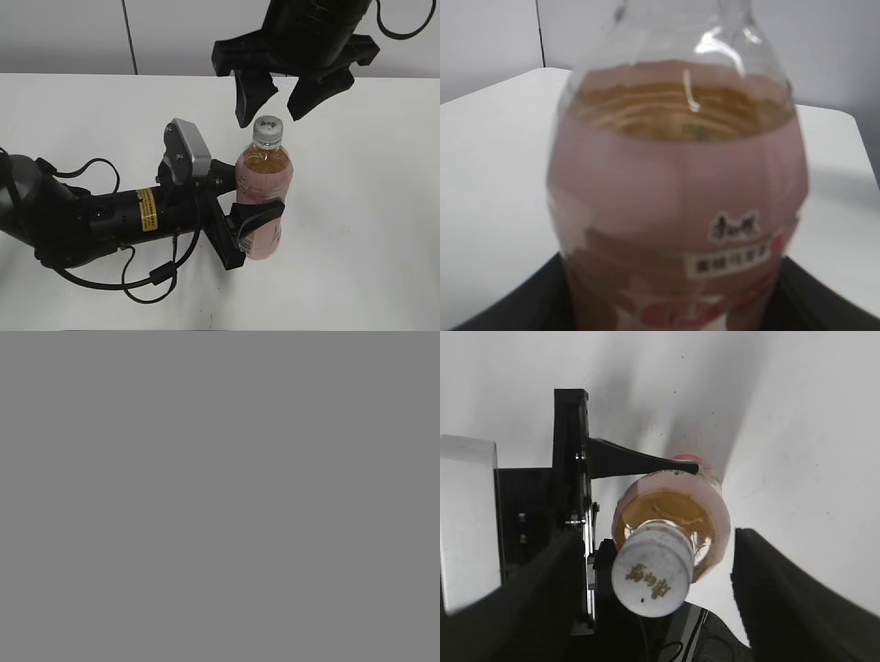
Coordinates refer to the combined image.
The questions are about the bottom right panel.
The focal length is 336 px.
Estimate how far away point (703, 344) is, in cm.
31.4
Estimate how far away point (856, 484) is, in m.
0.314
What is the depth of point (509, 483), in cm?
19.1
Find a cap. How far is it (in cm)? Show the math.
Pixel: (652, 568)
Opposite edges: (634, 612), (676, 524)
Size in pixels = √((676 − 634)² + (612 − 524)²) = 98 px
Real size ≈ 3.6 cm
Depth = focal length × real size ÷ size in pixels = 336 × 3.6 ÷ 98 = 12.3 cm
